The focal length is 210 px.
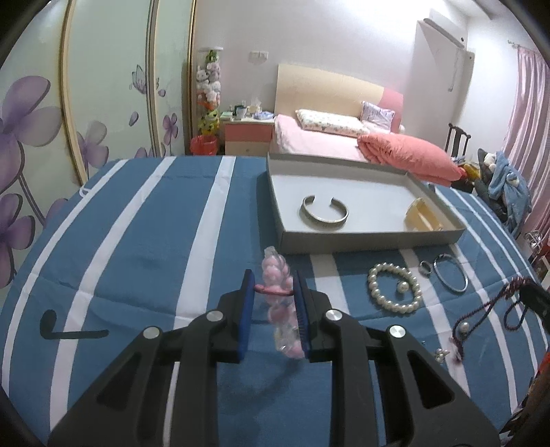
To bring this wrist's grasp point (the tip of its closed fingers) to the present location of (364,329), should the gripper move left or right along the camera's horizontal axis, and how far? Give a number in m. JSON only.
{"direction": "right", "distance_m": 0.035}

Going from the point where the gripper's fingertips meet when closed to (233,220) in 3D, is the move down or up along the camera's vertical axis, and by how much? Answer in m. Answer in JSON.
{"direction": "up", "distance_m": 0.039}

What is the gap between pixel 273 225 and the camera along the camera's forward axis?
265 mm

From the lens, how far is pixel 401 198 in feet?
1.19

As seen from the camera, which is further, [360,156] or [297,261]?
[360,156]

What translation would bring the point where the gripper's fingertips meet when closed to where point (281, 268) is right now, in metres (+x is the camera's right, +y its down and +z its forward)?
(0.004, -0.006, 0.004)

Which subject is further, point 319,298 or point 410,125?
point 410,125

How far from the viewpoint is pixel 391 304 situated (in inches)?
7.04

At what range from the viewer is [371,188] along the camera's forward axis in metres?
0.37

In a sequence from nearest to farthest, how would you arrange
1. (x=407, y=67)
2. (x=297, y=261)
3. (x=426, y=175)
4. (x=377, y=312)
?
(x=377, y=312) → (x=297, y=261) → (x=426, y=175) → (x=407, y=67)

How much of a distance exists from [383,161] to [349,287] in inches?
48.80

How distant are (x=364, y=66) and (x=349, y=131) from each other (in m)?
0.92

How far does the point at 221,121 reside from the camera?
1734mm

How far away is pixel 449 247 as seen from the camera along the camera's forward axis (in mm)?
264

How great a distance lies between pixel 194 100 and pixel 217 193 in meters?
1.97

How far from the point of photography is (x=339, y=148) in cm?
141.3

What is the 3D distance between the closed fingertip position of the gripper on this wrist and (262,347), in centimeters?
6.7

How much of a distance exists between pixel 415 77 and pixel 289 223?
279.7cm

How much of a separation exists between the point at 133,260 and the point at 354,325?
0.22 meters

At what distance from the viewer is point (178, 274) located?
0.631ft

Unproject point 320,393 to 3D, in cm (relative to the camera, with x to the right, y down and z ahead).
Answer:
(3.5, 12.9, 12.0)

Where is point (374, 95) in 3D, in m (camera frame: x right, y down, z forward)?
(1.080, -1.401, 1.791)

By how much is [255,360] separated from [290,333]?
0.194ft

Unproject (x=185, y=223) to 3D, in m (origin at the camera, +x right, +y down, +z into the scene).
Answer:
(-0.112, -0.001, 0.250)

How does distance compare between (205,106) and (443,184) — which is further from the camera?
(205,106)

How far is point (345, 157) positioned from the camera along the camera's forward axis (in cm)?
130.1

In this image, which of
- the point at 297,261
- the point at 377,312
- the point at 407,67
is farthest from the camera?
the point at 407,67
